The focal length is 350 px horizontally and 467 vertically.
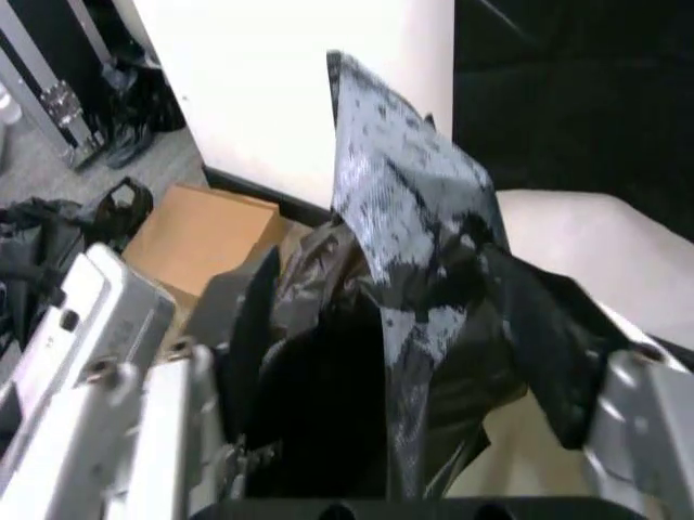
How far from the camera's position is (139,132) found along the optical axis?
40.89 inches

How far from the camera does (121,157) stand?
1027mm

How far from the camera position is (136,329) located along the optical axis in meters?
0.16

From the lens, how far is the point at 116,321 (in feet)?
0.51

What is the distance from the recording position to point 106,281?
159 millimetres

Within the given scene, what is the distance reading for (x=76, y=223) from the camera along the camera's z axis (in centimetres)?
71.1

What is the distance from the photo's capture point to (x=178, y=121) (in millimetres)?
1079

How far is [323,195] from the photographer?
26.42 inches

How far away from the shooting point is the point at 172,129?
108.2 cm
